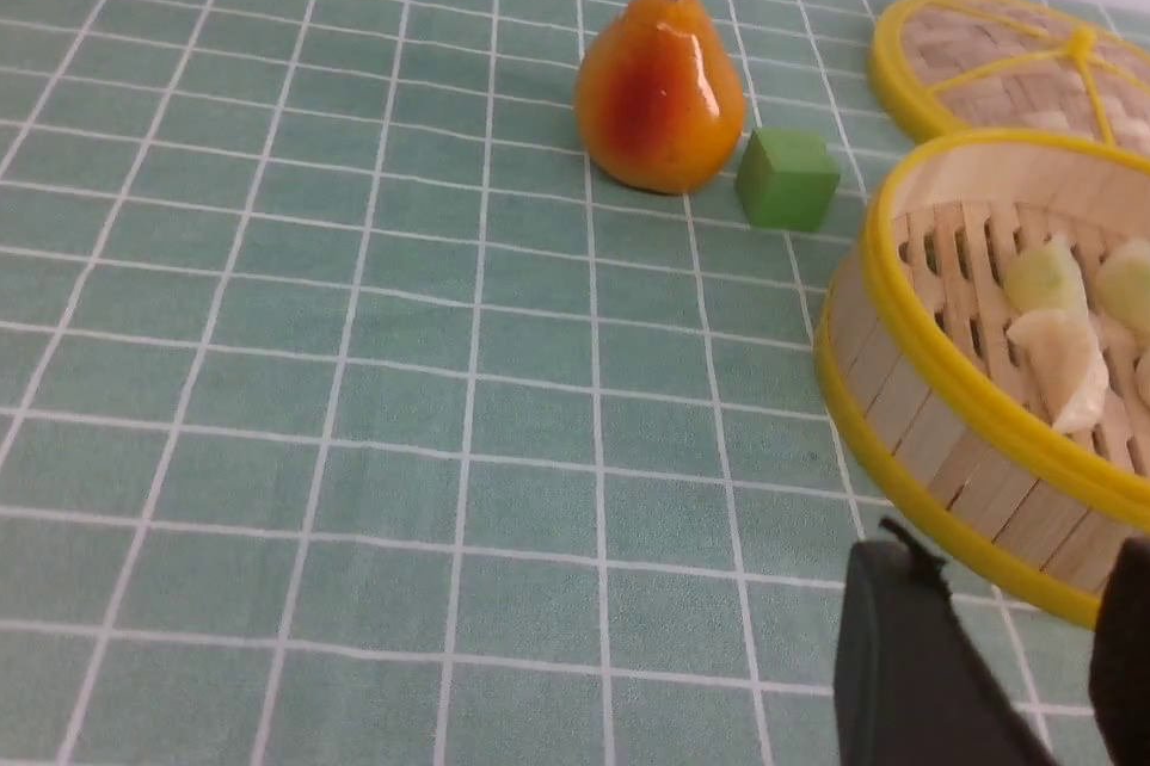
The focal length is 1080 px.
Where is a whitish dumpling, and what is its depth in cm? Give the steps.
Position in the image: (1053, 334)
Opposite edges: (1039, 309), (1096, 423)
Size in the image = sqrt((1096 - 1039)**2 + (423 - 309)**2) = 127 px
True size ~ 5.1 cm
Depth = focal length * true size / size in the image = 1080 * 5.1 / 127 = 43.4 cm
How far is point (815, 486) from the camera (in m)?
0.40
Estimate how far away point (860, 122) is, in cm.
59.9
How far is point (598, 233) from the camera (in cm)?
48.2
